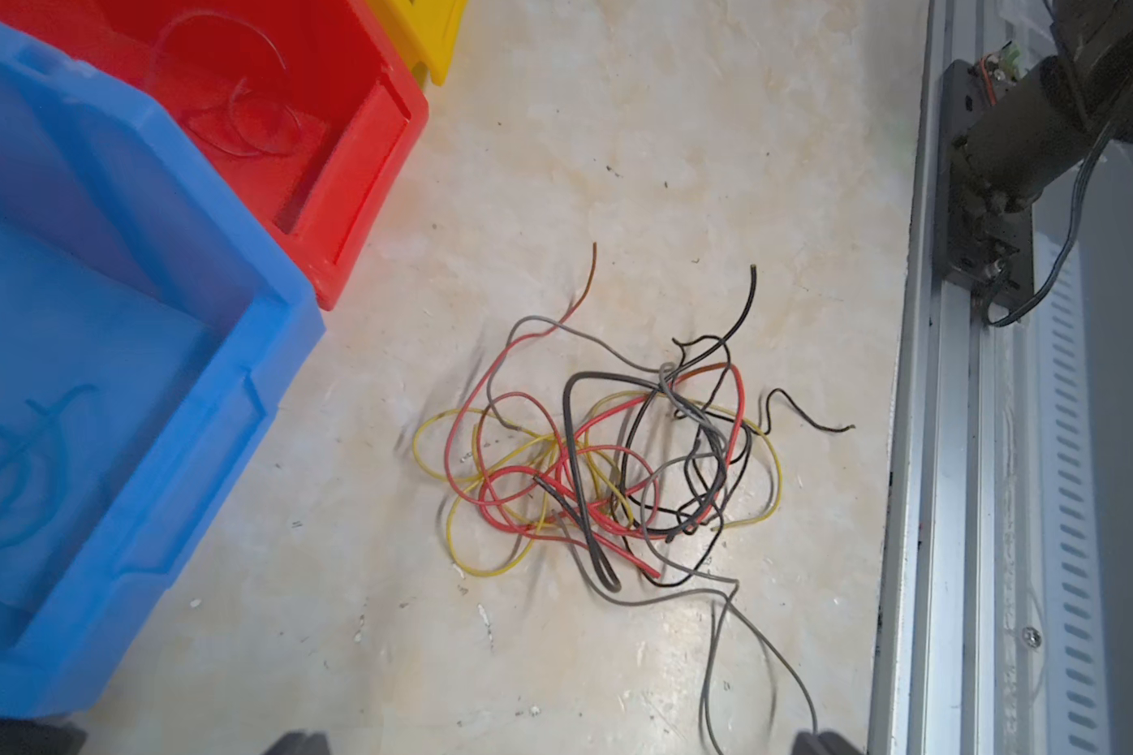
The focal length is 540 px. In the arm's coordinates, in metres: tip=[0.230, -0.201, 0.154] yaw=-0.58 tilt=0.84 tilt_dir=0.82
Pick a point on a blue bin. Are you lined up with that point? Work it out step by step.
Blue bin: pixel (19, 285)
Where the gripper would land if lowered straight down: (479, 694)
Gap right in the image ≈ -0.202 m
Gap up in the image ≈ 0.152 m
Image right, in the arm's axes = (cos(yaw), sin(yaw)) = (cos(-0.58), sin(-0.58)) = (0.836, -0.548)
Image up, in the arm's axes = (-sin(yaw), cos(yaw)) = (0.548, 0.836)
Move = gap right × image right + gap up × image up = -0.202 × (0.836, -0.548) + 0.152 × (0.548, 0.836) = (-0.086, 0.238) m
Goal = tip + move = (0.230, -0.201) + (-0.086, 0.238) = (0.144, 0.037) m
Length of the move = √((-0.086)² + 0.238²) = 0.253 m
Lined up (within 0.02 m)? 0.253 ≥ 0.02, so no
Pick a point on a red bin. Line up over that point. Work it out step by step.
Red bin: pixel (220, 15)
Where the gripper would land if lowered straight down: (479, 694)
Gap right in the image ≈ -0.132 m
Gap up in the image ≈ 0.270 m
Image right, in the arm's axes = (cos(yaw), sin(yaw)) = (cos(-0.58), sin(-0.58)) = (0.836, -0.548)
Image up, in the arm's axes = (-sin(yaw), cos(yaw)) = (0.548, 0.836)
Move = gap right × image right + gap up × image up = -0.132 × (0.836, -0.548) + 0.270 × (0.548, 0.836) = (0.038, 0.298) m
Goal = tip + move = (0.230, -0.201) + (0.038, 0.298) = (0.268, 0.097) m
Length of the move = √(0.038² + 0.298²) = 0.300 m
Lined up before moving (within 0.02 m)? 0.300 ≥ 0.02, so no
